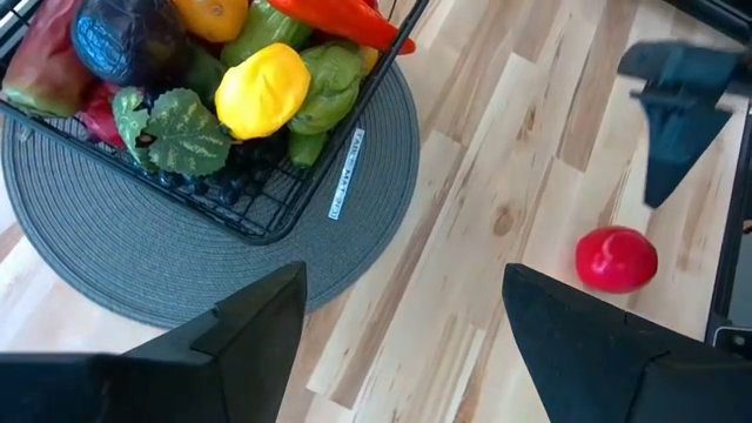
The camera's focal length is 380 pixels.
Cutting the print down the middle and keeping only the left piece, would you still have most of the basket at [256, 209]?
Answer: yes
A stop to keep the red fruit at [615, 254] from being dragged toward the gripper should go on which side of the red fruit at [615, 254], right or left, in the camera's view?
Answer: left
Moving the red fruit at [615, 254] away from the photo's centre by pulling: which side is the puller on, left or right?
Answer: right
